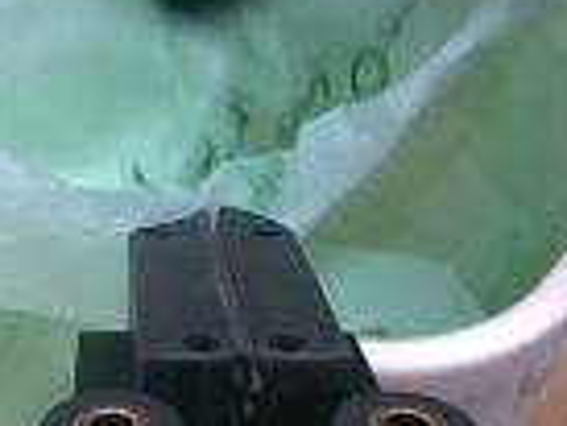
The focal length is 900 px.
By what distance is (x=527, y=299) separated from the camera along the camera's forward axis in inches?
4.98

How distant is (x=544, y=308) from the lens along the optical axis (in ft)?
0.416

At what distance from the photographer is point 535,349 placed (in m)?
0.125

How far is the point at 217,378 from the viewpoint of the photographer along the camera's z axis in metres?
0.081

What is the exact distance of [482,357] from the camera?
116mm
